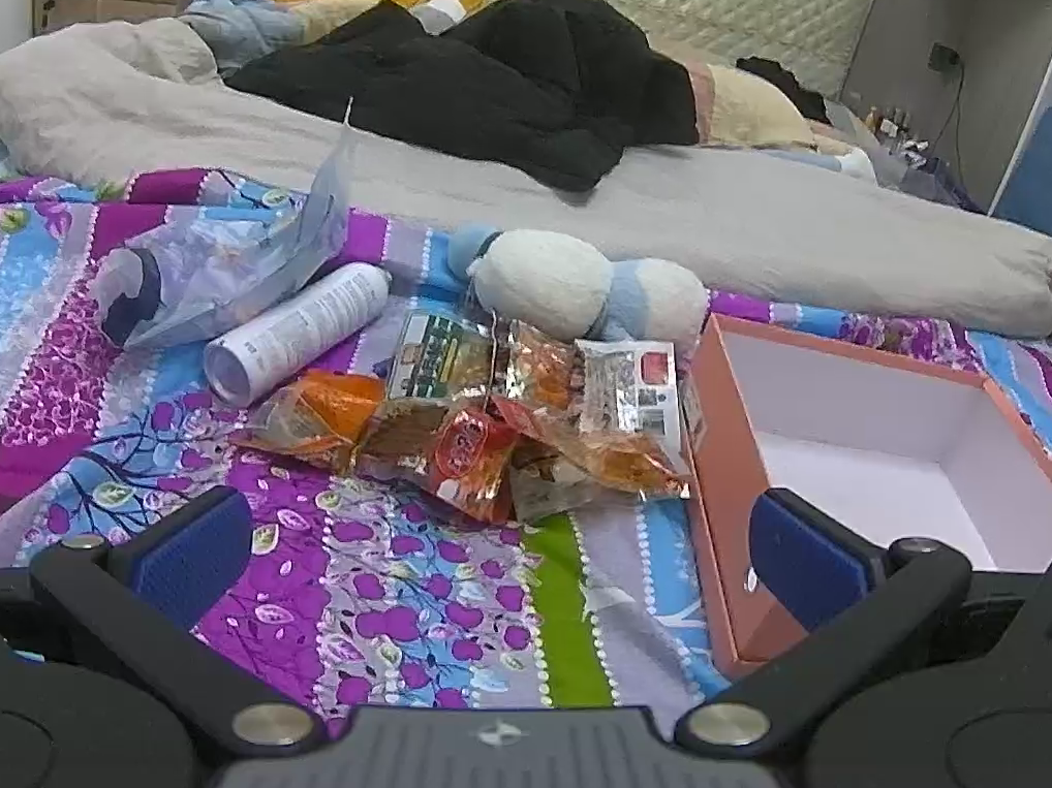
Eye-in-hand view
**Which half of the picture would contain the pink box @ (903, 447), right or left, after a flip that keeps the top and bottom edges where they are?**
Left

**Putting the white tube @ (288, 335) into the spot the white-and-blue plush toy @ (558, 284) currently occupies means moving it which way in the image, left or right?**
Right

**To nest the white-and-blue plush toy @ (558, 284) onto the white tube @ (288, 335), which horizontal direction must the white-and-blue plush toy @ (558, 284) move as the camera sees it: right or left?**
Left

